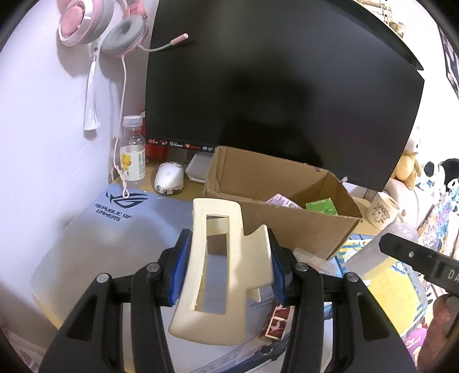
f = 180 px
<question>In a copy of this image mirrored left-to-right, is the black monitor to the right or left of the white mouse?</question>
<answer>left</answer>
<question>Which sideways nudge to the white mouse is the risky one with the black monitor nearby, right or left from the camera's view?</question>
<answer>right</answer>
<question>When painting this scene from back to front, would the white mouse be painted before the black monitor?</question>
<answer>yes</answer>
<question>If you cropped rows off the top of the photo one at a time, which of the black monitor or the white mouse would disappear first?</question>
<answer>the black monitor</answer>
